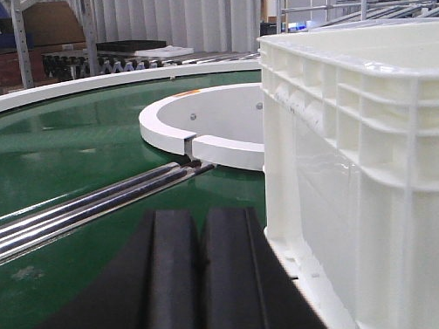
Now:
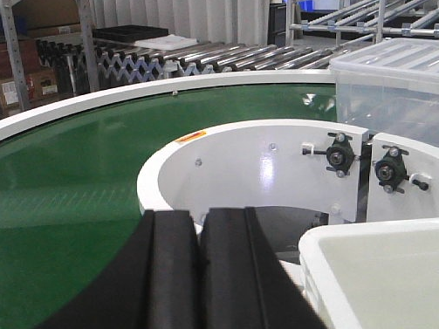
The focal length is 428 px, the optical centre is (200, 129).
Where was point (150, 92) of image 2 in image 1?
[149, 77]
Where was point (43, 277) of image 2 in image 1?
[59, 171]
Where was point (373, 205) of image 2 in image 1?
hidden
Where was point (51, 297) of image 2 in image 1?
[66, 180]
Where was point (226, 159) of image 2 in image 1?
[218, 115]
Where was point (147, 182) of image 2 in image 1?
[148, 116]
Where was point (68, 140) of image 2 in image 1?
[75, 105]
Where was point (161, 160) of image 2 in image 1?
[160, 105]
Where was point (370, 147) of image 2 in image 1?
hidden
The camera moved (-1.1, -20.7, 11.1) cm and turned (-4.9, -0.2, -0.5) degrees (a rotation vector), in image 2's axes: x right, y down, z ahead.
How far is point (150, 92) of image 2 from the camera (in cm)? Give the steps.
In image 1: (149, 77)
Lens distortion: small
Without the rotation = (149, 77) rotated by (4.9, 0.2, 0.5) degrees = (150, 39)
Parallax in y = 39 - 92 = -53 px
Pixels from centre = 39 - 129 = -90 px
Depth = (focal length * move down - pixels from centre * move ahead) / parallax = (428 * (-20.7) - (-90) * 11.1) / (-53) = (-8859.6 - (-999)) / (-53) = -7860.6 / (-53) = 148.3 cm
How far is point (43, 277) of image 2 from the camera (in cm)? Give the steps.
In image 1: (59, 171)
Lens distortion: small
Without the rotation = (59, 171) rotated by (4.9, 0.2, 0.5) degrees = (61, 133)
Parallax in y = 133 - 277 = -144 px
Pixels from centre = 133 - 129 = 4 px
Depth = (focal length * move down - pixels from centre * move ahead) / parallax = (428 * (-20.7) - 4 * 11.1) / (-144) = (-8859.6 - 44.4) / (-144) = -8904 / (-144) = 61.8 cm
